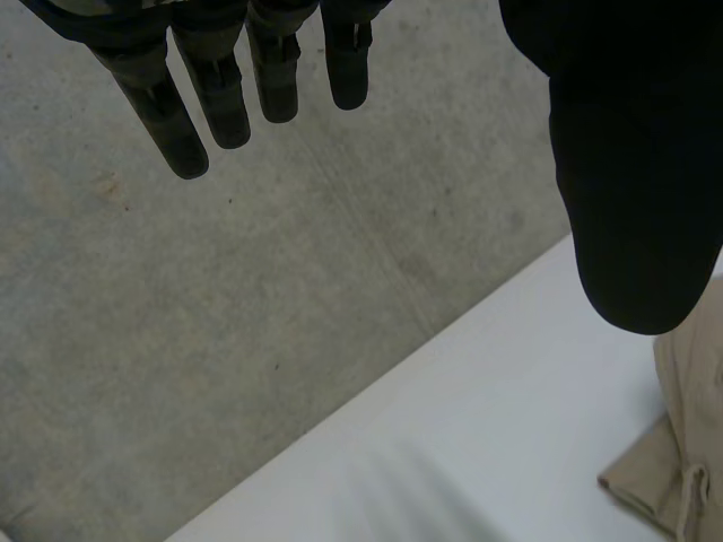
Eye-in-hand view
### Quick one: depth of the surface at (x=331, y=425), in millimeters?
Around 599 mm.

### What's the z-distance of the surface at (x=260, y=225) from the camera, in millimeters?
Around 586 mm.

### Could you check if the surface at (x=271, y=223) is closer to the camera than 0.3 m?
No.

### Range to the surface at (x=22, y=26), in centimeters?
Around 49.9 cm.

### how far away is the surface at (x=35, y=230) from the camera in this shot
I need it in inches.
Around 20.3 in.

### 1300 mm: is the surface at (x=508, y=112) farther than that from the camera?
No.

